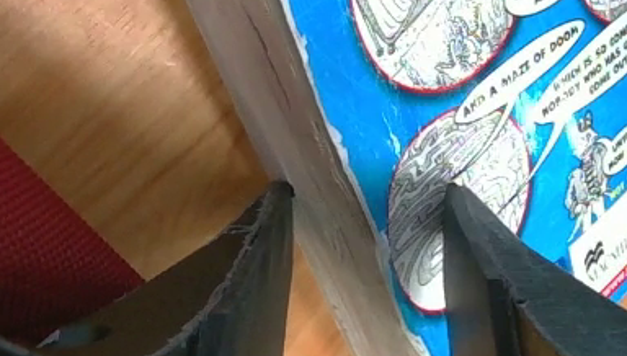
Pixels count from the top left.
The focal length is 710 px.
- pixel (237, 309) camera distance: 0.086 metres
- pixel (327, 278) z distance from camera: 0.162 metres
- measured depth of pixel (588, 330): 0.075 metres
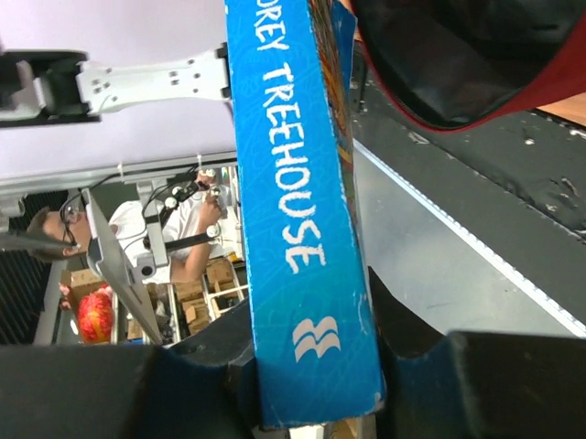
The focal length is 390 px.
- pixel (434, 307) camera distance: 0.419 metres
- pixel (404, 239) z distance from camera: 0.450 metres
- measured depth of pixel (440, 160): 0.359 metres
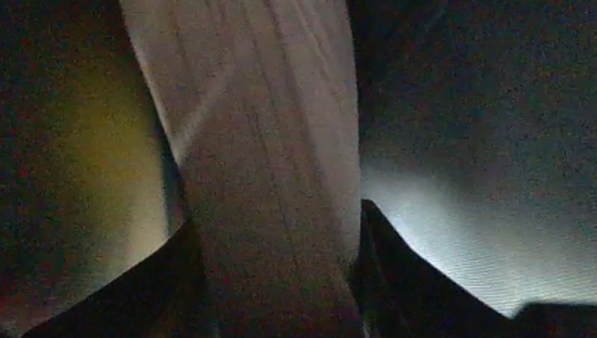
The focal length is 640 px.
- pixel (130, 279) camera distance: 0.095 metres
- pixel (48, 152) z distance from camera: 0.148 metres
- measured depth of pixel (328, 183): 0.114 metres
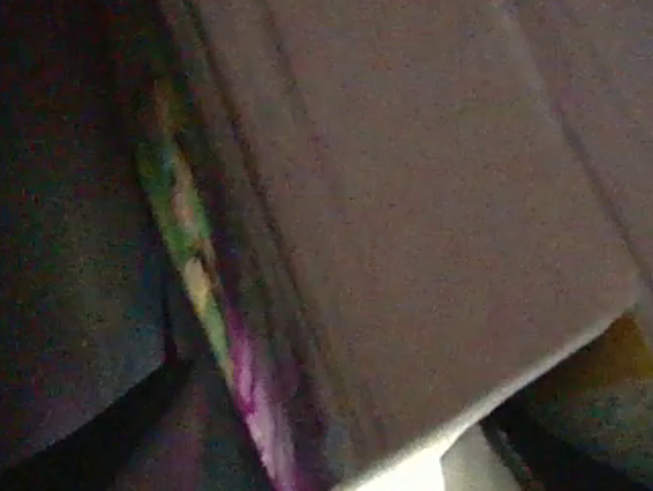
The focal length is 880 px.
- pixel (310, 157) camera distance: 0.106 metres
- pixel (133, 469) z distance from camera: 0.096 metres
- measured depth of pixel (116, 483): 0.091 metres
